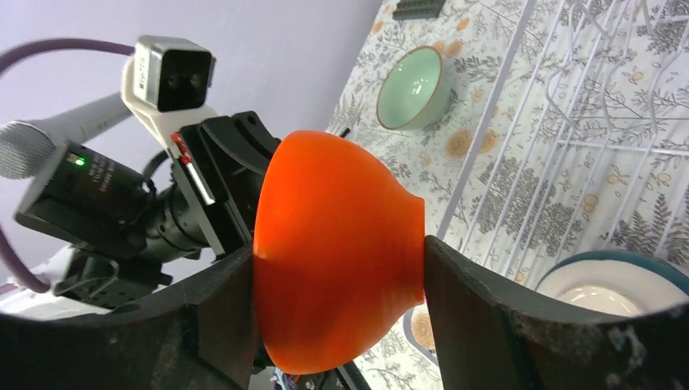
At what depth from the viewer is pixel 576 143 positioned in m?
0.334

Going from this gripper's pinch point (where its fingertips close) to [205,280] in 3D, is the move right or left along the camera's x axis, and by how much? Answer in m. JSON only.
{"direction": "left", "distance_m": 0.037}

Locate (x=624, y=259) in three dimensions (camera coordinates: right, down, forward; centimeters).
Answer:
(17.5, 3.8, 22.0)

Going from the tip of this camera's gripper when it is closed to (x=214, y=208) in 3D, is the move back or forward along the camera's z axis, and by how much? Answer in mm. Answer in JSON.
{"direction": "forward", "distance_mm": 77}

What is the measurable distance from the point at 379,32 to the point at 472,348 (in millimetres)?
730

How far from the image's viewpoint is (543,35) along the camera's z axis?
399 millimetres

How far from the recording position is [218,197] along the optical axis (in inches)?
8.66

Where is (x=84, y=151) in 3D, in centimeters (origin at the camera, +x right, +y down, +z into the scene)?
(-18.2, -3.3, 24.0)

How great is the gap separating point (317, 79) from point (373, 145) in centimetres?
26.7

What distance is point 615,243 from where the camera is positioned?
0.950ft

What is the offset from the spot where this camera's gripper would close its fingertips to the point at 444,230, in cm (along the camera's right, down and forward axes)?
(12.1, 2.1, 28.7)

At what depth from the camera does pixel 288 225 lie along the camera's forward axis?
12.0cm

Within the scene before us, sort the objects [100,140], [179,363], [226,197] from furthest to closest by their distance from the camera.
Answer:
[100,140]
[226,197]
[179,363]

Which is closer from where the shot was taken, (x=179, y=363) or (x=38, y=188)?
(x=179, y=363)

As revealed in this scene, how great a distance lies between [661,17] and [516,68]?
133 mm

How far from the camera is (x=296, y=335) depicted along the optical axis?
0.122 meters

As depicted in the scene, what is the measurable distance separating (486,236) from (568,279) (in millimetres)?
155

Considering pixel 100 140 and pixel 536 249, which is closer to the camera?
pixel 536 249

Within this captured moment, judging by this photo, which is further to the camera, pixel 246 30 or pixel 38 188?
pixel 246 30

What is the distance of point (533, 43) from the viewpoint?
40.8cm

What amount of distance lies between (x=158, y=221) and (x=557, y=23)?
0.451m

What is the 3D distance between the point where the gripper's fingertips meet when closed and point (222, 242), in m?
0.112

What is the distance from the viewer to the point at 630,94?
310 mm

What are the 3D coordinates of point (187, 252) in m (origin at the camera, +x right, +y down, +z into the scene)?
(-0.127, 0.042, 0.276)

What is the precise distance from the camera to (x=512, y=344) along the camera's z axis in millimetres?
66

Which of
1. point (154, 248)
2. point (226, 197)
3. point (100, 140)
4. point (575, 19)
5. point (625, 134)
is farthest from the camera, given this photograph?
point (100, 140)

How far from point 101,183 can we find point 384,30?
0.608m
